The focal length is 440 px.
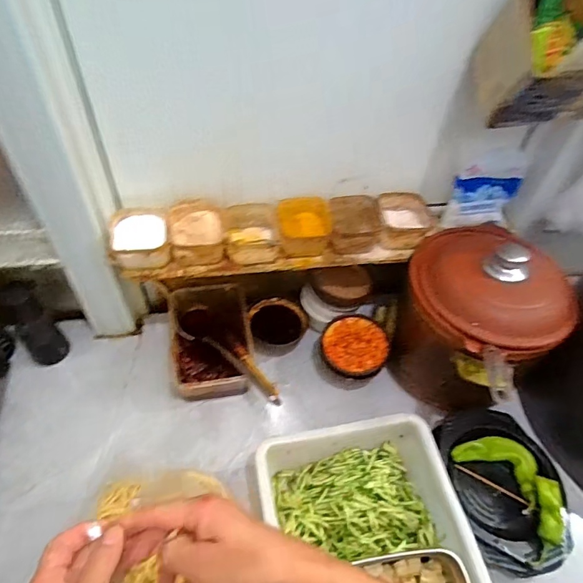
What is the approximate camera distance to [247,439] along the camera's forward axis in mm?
714

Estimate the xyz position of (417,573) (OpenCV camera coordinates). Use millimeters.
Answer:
(160, 358, 559)

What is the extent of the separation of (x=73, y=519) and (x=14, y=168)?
47.4cm

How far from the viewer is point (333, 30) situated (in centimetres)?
63.7

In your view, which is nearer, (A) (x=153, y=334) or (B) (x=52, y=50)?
(B) (x=52, y=50)

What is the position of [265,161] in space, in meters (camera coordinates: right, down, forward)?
(-0.040, -0.203, 0.687)

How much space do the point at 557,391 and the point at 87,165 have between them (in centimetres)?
77.1

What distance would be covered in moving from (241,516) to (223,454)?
0.350 metres

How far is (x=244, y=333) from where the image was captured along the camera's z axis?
0.775m

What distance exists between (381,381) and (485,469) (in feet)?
0.696

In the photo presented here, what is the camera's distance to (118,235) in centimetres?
63.8

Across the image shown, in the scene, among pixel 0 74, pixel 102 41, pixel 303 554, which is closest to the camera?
pixel 303 554

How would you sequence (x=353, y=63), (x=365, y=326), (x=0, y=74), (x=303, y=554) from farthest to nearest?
1. (x=365, y=326)
2. (x=353, y=63)
3. (x=0, y=74)
4. (x=303, y=554)

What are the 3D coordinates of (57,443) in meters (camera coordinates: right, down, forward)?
(-0.362, 0.235, 0.680)

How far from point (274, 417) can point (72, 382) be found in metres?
0.347

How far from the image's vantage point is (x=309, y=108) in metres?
0.683

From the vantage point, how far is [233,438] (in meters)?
0.714

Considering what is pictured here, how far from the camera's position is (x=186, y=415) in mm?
724

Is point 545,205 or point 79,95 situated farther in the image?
point 545,205

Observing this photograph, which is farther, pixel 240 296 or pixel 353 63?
pixel 240 296

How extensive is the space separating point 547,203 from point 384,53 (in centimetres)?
34.6

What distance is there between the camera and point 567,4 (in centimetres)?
44.2

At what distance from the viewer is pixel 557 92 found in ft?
1.543
